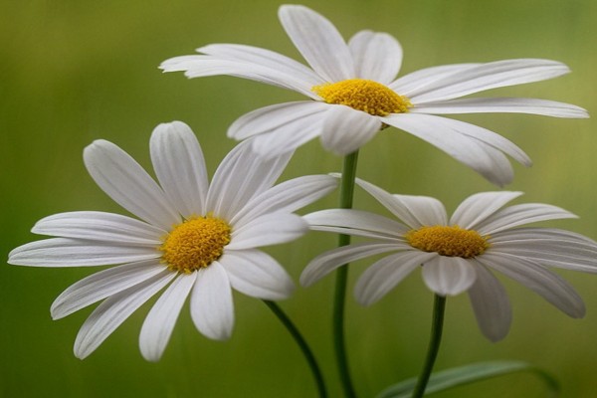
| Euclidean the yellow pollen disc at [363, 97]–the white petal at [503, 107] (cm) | 1.8 |
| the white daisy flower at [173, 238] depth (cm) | 16.1 |
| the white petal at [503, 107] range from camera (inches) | 6.2 |
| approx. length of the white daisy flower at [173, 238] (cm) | 4.3 |
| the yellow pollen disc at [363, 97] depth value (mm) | 160 |
